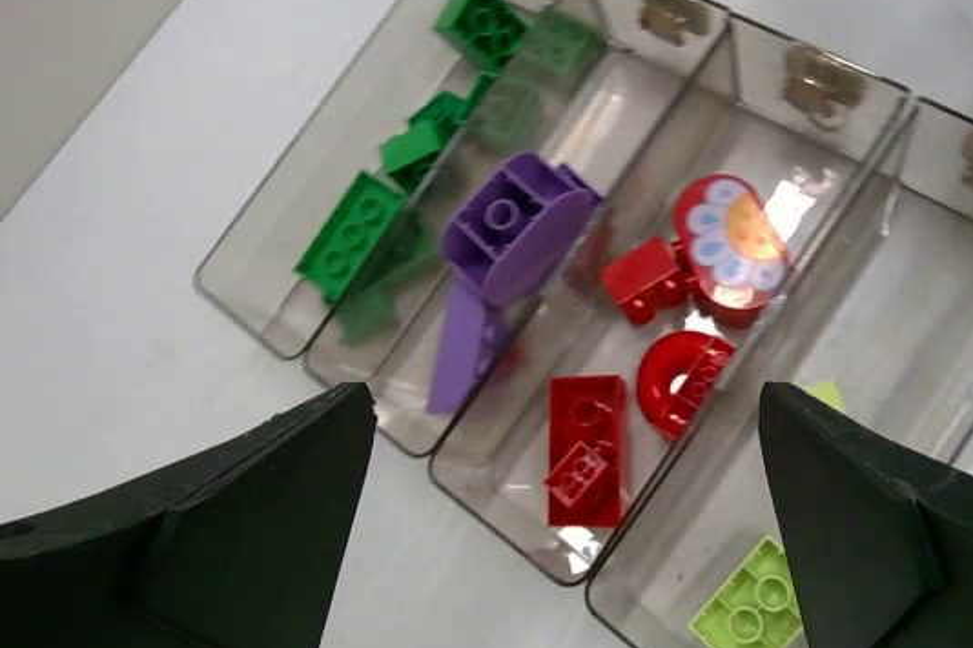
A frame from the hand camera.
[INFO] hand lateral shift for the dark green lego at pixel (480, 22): 2 inches to the left
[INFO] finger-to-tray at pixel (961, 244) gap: 9 inches
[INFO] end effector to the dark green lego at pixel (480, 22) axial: 11 inches
